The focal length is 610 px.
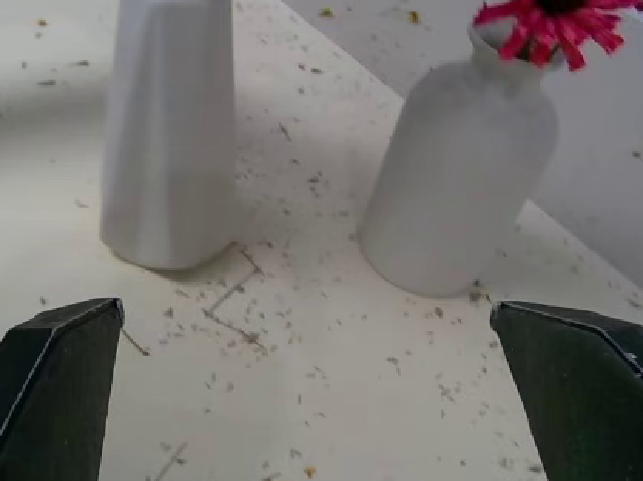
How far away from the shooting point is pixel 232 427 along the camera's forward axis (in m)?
0.262

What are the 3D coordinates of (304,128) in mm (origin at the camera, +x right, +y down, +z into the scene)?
(-13, -80, 440)

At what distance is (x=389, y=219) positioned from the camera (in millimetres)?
327

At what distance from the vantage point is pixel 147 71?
244mm

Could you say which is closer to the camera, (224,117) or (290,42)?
(224,117)

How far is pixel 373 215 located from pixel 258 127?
5.19 inches

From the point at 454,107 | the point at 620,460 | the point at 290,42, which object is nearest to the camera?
the point at 620,460

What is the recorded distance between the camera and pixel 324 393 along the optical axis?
11.28 inches

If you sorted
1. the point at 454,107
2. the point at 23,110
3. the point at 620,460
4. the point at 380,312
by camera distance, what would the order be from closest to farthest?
the point at 620,460 → the point at 454,107 → the point at 380,312 → the point at 23,110

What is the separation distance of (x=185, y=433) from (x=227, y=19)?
0.175 metres

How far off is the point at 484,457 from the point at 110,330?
0.767 ft

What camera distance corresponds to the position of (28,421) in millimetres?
62

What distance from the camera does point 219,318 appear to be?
11.94 inches

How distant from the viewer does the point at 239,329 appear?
0.301m

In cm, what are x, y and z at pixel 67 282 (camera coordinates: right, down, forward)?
(-12.8, 2.1, 29.5)

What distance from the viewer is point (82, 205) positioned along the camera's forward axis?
1.101 ft

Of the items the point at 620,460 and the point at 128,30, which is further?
the point at 128,30

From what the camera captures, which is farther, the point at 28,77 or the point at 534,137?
the point at 28,77

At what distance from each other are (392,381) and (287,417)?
58mm

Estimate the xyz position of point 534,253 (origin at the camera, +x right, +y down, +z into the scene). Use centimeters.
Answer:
(13.2, 0.9, 39.5)

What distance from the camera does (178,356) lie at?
11.05 inches

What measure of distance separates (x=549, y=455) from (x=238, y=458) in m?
0.186

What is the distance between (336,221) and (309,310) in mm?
76
